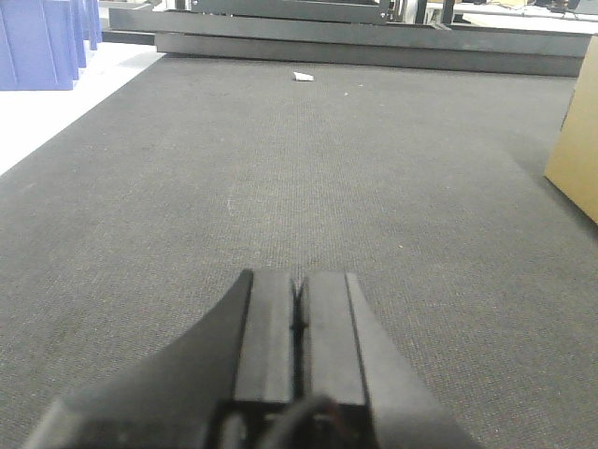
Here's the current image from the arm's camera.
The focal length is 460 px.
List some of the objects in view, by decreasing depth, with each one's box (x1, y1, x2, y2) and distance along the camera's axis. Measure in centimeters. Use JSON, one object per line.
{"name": "small white object", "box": [293, 72, 314, 81], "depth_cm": 84.7}
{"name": "blue plastic bin", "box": [0, 0, 101, 90], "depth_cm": 77.4}
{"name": "brown cardboard box", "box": [545, 36, 598, 224], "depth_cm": 45.4}

